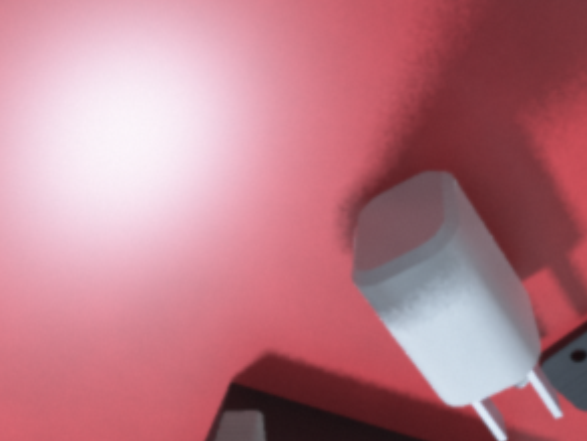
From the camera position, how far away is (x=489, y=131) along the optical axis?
0.148 metres

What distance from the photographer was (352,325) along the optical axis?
0.177m

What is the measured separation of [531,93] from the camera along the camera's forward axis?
0.468 ft

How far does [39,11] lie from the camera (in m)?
0.147

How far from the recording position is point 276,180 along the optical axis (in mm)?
160

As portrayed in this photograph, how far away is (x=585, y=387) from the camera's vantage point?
0.175 m

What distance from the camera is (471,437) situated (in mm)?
192

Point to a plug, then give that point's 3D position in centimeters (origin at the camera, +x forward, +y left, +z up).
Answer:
(449,295), at (13.4, -2.7, -1.3)

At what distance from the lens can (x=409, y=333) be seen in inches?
5.49
